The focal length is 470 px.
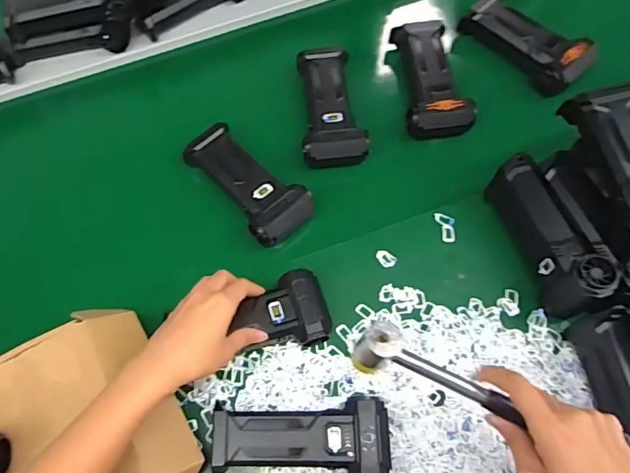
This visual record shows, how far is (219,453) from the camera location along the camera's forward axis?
0.38 m

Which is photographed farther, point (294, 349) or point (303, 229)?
point (303, 229)

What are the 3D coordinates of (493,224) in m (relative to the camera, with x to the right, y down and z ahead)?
(0.186, -0.008, 0.527)

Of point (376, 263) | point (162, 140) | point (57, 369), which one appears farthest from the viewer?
point (162, 140)

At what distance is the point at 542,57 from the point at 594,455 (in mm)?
479

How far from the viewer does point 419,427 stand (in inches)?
16.69

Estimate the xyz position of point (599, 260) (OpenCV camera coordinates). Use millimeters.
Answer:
(247, 26, 442)

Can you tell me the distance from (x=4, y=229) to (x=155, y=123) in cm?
30.4

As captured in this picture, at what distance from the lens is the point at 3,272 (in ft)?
2.44

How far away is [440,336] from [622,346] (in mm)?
147

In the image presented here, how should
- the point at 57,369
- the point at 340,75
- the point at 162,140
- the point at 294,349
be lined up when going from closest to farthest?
the point at 57,369 → the point at 294,349 → the point at 340,75 → the point at 162,140

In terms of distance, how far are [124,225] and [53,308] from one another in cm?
19.8

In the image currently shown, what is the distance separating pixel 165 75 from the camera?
77.9cm

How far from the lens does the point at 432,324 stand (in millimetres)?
476

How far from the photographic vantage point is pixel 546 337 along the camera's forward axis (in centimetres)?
47.6

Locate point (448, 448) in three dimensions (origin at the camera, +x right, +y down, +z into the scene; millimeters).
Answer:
(120, 194, 419)

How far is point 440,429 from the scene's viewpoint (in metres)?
0.42

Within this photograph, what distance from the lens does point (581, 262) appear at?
1.450 feet

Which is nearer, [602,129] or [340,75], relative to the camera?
[602,129]

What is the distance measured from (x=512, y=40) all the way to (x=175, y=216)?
0.59m

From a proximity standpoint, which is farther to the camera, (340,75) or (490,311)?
(340,75)

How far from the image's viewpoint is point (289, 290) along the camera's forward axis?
1.482ft

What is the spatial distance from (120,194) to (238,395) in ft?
1.77
